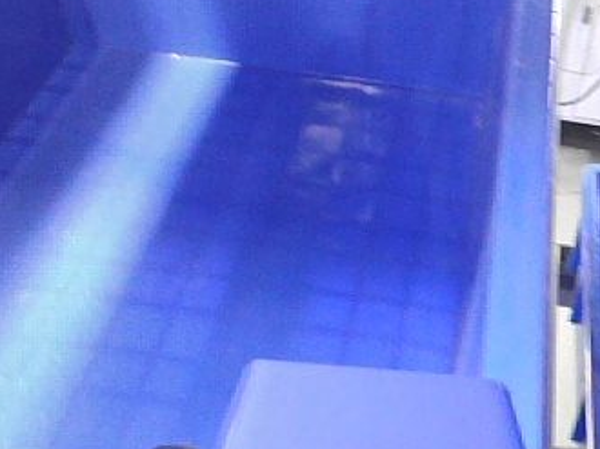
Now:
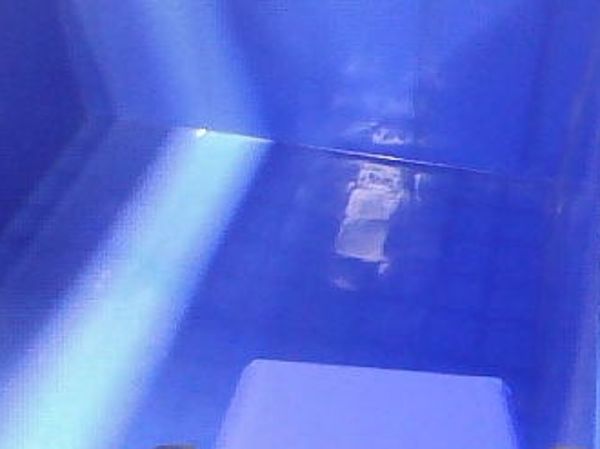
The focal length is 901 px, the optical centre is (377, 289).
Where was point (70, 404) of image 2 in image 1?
[77, 270]
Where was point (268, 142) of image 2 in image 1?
[235, 65]
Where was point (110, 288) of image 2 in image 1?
[104, 182]
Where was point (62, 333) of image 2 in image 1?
[66, 217]
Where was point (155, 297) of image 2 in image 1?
[144, 189]
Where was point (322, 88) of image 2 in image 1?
[282, 15]
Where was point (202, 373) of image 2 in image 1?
[188, 246]
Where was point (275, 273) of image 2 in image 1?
[246, 170]
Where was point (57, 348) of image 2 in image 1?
[62, 228]
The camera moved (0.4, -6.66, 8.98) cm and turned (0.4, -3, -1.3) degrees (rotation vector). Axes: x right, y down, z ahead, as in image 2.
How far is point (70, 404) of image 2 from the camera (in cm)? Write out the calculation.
Match in image 1: (77, 270)
Lens distortion: small
Corrected for the turn = (77, 270) rotated by (-0.4, 3, 1.3) degrees = (129, 270)
Parallax in y = 270 - 404 = -134 px
Pixels from centre = 270 - 289 = -19 px
Depth = (focal length * move down - pixels from centre * move ahead) / parallax = (901 * (-6.66) - (-19) * 8.98) / (-134) = (-6000.66 - (-170.62)) / (-134) = -5830.04 / (-134) = 43.5 cm
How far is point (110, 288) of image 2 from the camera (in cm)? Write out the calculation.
Match in image 1: (104, 182)
Lens distortion: small
Corrected for the turn = (104, 182) rotated by (-0.4, 3, 1.3) degrees = (157, 184)
Parallax in y = 184 - 288 = -104 px
Pixels from centre = 184 - 289 = -105 px
Depth = (focal length * move down - pixels from centre * move ahead) / parallax = (901 * (-6.66) - (-105) * 8.98) / (-104) = (-6000.66 - (-942.9)) / (-104) = -5057.76 / (-104) = 48.6 cm
